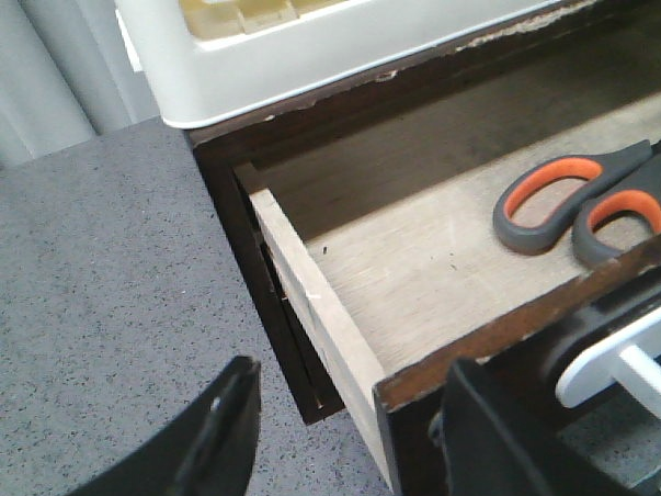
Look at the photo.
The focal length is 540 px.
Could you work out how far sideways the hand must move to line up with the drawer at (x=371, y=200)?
It's 1.4cm to the right.

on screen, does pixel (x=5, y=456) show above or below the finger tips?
In the image, pixel (x=5, y=456) is below the finger tips.

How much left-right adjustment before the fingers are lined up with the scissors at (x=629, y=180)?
14.3cm to the right.

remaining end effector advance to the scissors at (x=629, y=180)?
16.8cm in the pointing direction.

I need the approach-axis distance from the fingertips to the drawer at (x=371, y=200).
18.4cm in the pointing direction.

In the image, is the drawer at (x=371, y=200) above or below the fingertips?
The drawer at (x=371, y=200) appears above the fingertips in the image.

